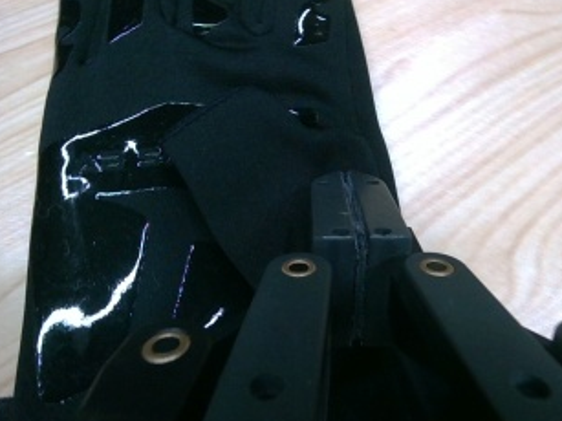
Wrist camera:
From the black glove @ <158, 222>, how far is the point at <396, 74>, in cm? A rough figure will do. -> 9 cm.
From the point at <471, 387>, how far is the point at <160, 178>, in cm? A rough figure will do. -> 9 cm.
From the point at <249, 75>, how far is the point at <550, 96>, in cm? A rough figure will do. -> 10 cm.
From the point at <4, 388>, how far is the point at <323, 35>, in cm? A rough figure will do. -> 13 cm.
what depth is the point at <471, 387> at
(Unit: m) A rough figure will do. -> 0.05 m.
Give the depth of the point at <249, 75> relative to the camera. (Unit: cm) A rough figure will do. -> 12 cm.
